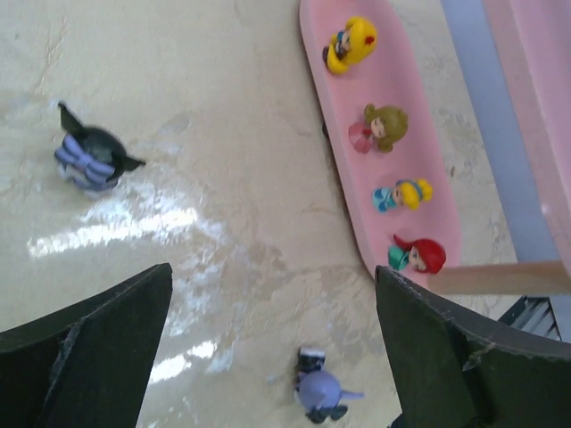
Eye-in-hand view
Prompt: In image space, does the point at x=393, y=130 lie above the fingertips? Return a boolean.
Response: true

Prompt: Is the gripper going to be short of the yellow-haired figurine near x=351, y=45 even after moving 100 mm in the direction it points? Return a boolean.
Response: true

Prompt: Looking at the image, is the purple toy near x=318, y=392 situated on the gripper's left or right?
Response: right

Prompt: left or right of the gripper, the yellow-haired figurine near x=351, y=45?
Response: right

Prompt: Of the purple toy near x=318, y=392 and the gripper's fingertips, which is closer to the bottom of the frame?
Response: the purple toy near x=318, y=392

